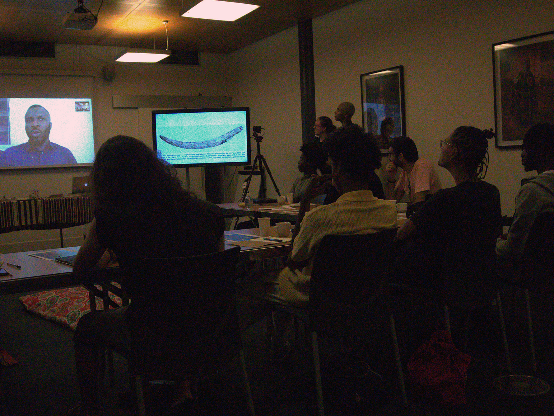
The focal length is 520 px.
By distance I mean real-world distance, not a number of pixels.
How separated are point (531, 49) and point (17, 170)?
638 centimetres

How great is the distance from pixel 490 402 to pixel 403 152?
8.20ft

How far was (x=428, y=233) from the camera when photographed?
2214 mm

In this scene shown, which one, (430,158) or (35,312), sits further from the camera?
(430,158)

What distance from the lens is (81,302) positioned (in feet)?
12.3

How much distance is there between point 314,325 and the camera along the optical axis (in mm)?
1859

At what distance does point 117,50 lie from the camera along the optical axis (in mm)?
7592

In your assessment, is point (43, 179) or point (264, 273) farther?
point (43, 179)

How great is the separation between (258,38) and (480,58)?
3717 mm

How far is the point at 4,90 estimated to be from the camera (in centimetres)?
691

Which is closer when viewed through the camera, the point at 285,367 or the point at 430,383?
the point at 430,383

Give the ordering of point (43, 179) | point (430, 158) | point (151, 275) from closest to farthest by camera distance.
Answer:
1. point (151, 275)
2. point (430, 158)
3. point (43, 179)

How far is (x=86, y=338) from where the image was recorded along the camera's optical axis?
182 centimetres

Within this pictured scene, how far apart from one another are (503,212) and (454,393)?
9.17ft

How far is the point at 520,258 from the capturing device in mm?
2421

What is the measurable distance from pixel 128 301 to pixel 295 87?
5142 mm

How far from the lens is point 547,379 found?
2321 millimetres

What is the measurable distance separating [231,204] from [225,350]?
3.32m

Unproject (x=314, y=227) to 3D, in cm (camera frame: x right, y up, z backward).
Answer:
(14, -7, -189)

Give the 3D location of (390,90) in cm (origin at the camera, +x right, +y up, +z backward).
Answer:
(120, 123, -541)

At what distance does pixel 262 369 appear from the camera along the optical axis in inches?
103

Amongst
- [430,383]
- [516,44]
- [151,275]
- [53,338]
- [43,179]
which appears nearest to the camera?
[151,275]

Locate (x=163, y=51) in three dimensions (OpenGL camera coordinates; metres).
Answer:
(-1.38, 1.89, -6.31)
